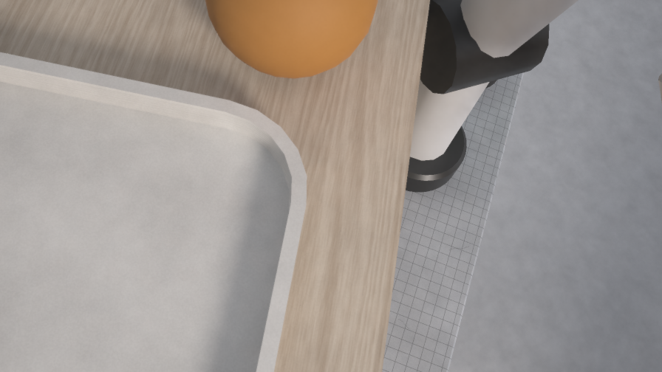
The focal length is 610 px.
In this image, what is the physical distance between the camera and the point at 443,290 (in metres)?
0.576

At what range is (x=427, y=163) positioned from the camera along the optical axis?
23.32 inches

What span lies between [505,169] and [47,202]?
1575 millimetres

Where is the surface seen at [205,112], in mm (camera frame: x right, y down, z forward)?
(-60, -35, 288)

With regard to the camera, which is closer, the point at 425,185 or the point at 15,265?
the point at 15,265

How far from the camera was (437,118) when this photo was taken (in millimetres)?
526

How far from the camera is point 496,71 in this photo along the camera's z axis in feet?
1.482

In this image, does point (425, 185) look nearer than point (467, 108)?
No

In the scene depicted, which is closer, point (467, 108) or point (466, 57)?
point (466, 57)

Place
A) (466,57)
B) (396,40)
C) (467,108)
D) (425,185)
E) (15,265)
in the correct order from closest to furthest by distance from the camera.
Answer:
(15,265) < (396,40) < (466,57) < (467,108) < (425,185)

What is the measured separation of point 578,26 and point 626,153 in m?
0.474

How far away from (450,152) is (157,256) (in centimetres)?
39.3

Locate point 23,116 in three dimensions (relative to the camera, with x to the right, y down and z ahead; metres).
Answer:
(-0.145, -0.033, 0.286)

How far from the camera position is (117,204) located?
0.900 feet

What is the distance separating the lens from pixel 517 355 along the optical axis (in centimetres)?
149.0

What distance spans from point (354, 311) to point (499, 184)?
1.493 meters

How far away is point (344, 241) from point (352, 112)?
72mm

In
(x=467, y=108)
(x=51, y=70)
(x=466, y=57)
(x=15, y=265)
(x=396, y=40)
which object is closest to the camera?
(x=15, y=265)

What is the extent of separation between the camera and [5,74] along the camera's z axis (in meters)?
0.286

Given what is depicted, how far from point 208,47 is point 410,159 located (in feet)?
1.014

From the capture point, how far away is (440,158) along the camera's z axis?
0.597m

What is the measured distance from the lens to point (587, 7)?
6.675 ft

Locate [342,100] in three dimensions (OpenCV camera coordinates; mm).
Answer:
(6, -45, 319)
